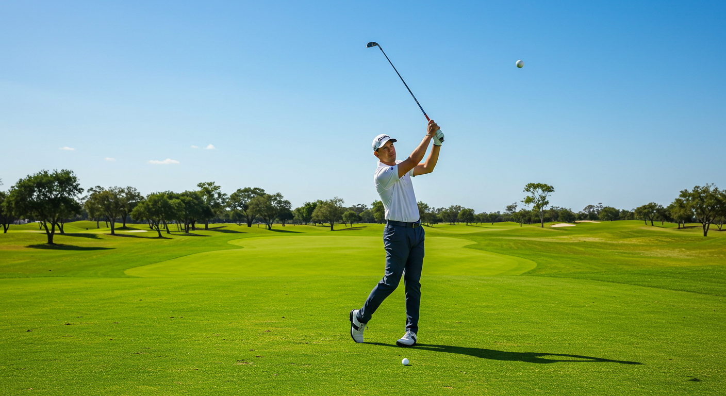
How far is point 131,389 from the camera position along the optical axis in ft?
11.5

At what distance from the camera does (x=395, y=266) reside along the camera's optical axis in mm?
5387

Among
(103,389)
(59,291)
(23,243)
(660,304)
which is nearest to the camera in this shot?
(103,389)

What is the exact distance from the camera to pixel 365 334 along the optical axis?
5754 millimetres

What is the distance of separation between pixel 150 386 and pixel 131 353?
125cm

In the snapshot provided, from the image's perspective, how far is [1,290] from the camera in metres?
10.8

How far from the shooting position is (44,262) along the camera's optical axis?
2656 cm

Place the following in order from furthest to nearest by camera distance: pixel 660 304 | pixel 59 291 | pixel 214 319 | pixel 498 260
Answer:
pixel 498 260 → pixel 59 291 → pixel 660 304 → pixel 214 319

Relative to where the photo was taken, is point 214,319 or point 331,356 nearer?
point 331,356

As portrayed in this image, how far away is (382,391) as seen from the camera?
3393 millimetres

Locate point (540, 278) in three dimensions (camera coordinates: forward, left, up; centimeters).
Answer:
(1391, -608, -277)

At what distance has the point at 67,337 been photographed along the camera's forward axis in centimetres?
527

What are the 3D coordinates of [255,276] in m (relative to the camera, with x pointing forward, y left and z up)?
(15.66, 4.16, -3.04)

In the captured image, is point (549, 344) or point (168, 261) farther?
point (168, 261)

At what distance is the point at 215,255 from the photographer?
951 inches

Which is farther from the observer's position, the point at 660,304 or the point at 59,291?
the point at 59,291

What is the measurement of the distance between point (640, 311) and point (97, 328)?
9191 millimetres

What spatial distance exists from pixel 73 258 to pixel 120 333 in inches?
1139

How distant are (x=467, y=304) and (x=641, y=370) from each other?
411cm

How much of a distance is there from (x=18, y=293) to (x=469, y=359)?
11.2 metres

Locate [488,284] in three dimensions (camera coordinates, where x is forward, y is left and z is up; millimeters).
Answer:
(11641, -3594, -2483)

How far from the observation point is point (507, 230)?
73438 mm

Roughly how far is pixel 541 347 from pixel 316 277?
9.14 m
